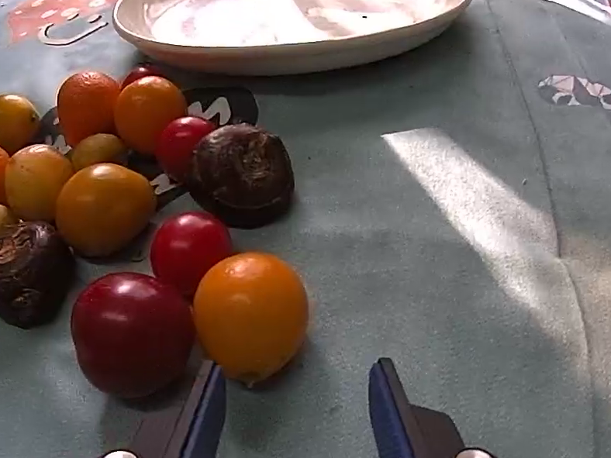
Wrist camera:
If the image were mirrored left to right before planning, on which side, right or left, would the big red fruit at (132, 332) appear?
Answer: Right
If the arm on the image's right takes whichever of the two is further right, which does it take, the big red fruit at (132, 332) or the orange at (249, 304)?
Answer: The orange
